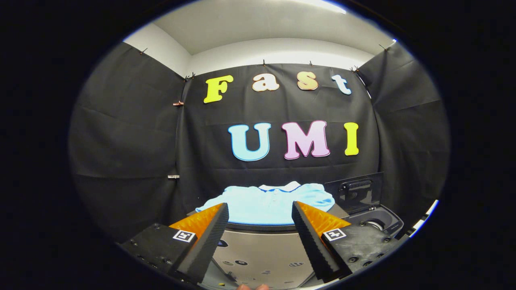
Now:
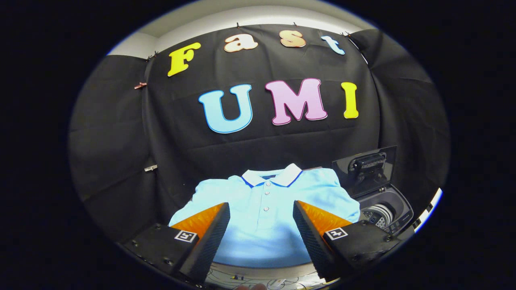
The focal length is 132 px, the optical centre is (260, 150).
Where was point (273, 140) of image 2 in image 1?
[283, 171]
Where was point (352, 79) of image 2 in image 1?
[354, 118]
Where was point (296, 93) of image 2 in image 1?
[306, 134]
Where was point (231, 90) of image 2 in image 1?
[255, 126]
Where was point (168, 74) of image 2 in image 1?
[204, 100]
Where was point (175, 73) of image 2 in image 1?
[210, 102]
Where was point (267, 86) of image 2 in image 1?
[283, 126]
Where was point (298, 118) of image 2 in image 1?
[305, 155]
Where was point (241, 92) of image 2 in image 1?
[262, 129]
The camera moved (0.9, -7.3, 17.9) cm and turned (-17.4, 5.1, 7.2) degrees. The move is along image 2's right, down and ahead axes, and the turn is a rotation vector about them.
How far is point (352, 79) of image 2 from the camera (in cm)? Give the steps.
In image 1: (354, 118)
Lens distortion: too large to triangulate
Estimated depth ≈ 68.0 cm
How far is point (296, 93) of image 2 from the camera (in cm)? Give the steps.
In image 1: (306, 134)
Lens distortion: too large to triangulate
Estimated depth ≈ 73.0 cm
